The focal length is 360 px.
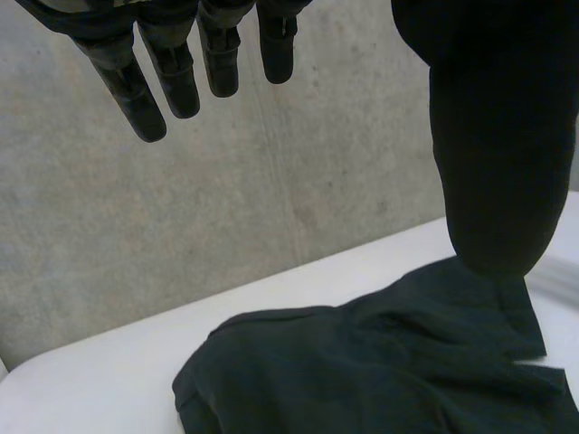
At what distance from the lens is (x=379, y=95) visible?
0.736 m

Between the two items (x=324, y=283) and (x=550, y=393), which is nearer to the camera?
(x=550, y=393)

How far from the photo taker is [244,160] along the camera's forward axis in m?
0.681

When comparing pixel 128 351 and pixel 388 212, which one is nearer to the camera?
pixel 128 351

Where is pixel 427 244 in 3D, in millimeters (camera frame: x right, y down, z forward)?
(286, 51, 739)

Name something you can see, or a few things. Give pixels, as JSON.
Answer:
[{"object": "shorts", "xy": [380, 371]}]

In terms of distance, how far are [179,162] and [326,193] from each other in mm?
299

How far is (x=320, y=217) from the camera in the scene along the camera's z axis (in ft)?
2.477

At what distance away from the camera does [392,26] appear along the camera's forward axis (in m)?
0.712

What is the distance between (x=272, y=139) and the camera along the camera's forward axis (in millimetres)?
689

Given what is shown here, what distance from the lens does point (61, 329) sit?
646mm

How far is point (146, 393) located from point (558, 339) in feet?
1.787

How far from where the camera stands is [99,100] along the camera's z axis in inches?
23.06

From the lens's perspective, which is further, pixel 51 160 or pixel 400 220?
pixel 400 220

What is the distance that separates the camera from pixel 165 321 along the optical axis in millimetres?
661

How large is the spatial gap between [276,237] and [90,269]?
0.352 m

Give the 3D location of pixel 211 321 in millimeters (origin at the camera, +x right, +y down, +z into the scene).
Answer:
(-141, 181, 633)

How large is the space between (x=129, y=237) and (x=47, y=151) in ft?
0.630
